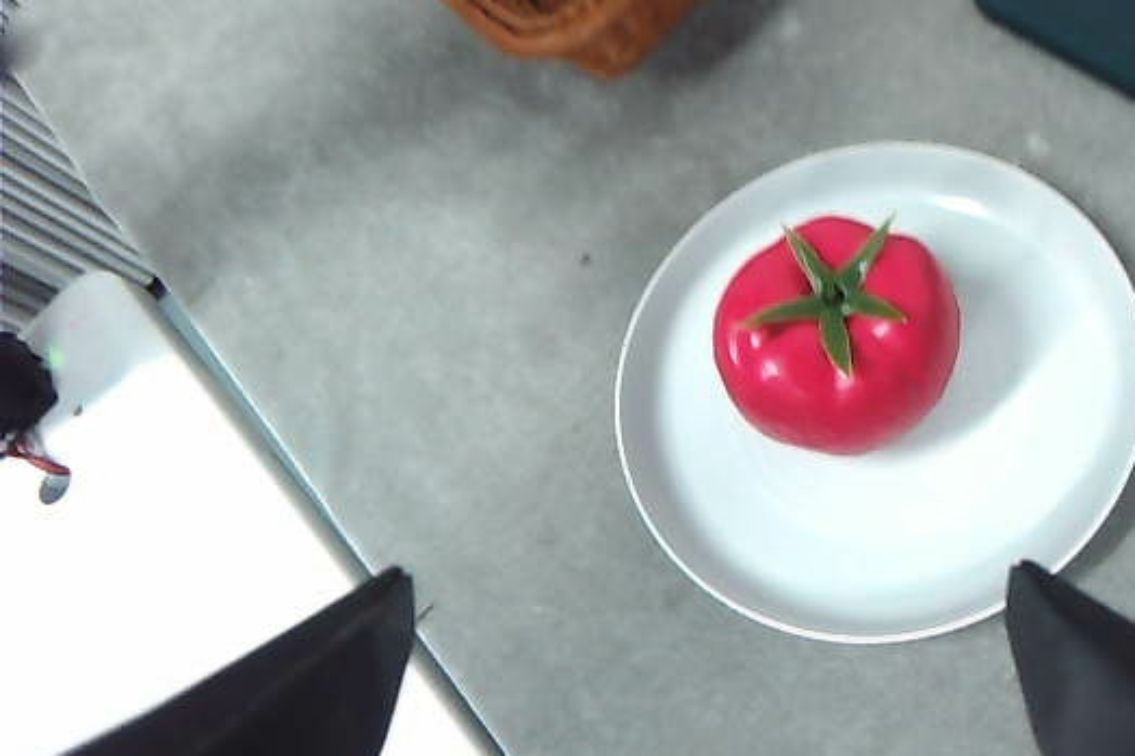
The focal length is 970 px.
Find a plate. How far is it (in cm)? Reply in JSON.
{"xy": [1040, 473], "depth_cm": 32.5}
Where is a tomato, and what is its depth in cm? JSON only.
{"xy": [839, 341], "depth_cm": 29.9}
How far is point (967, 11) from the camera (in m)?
0.404
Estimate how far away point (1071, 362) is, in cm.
33.4
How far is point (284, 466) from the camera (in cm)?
44.7
